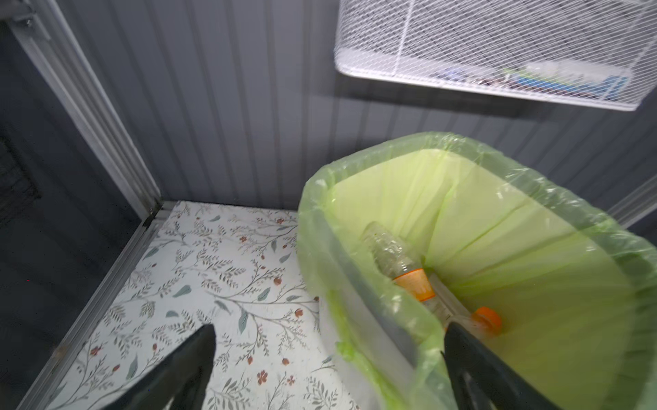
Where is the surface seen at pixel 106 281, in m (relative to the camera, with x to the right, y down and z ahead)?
(-0.460, 0.148, 0.478)

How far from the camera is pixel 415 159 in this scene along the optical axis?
299 millimetres

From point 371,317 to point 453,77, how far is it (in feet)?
0.90

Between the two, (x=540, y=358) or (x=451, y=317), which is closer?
(x=540, y=358)

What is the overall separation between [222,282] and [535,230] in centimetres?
49.2

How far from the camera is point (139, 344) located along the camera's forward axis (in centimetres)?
37.2

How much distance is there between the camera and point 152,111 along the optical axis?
436 mm

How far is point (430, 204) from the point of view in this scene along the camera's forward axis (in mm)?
352

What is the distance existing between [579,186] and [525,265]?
0.48 m

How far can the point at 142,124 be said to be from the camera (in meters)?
0.45

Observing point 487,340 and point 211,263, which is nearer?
point 487,340

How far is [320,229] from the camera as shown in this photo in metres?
0.18

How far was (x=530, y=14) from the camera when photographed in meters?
0.28

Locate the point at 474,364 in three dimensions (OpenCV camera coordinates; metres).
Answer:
(0.048, 0.049, 0.075)

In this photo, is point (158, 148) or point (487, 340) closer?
point (487, 340)

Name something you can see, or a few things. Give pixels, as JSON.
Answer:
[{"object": "clear orange-label bottle", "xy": [409, 278]}]

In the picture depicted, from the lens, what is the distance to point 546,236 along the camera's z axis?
25.0 centimetres

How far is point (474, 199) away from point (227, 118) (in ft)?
1.44
